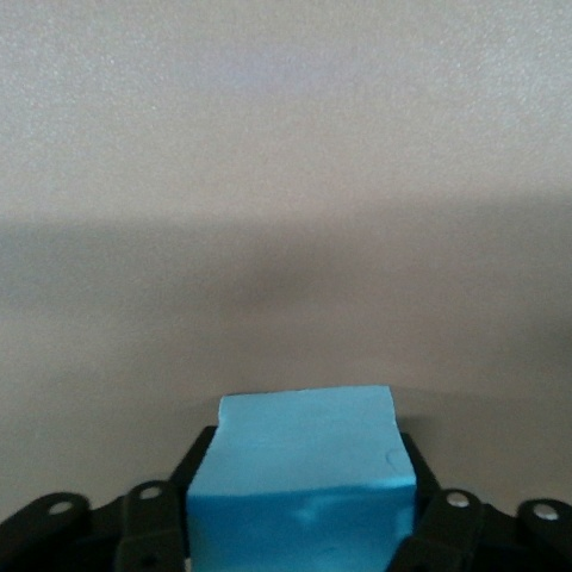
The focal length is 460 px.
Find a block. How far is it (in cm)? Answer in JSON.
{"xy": [303, 487], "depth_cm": 11.6}
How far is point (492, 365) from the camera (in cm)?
16.5
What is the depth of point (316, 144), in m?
0.143
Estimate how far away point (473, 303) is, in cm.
15.8
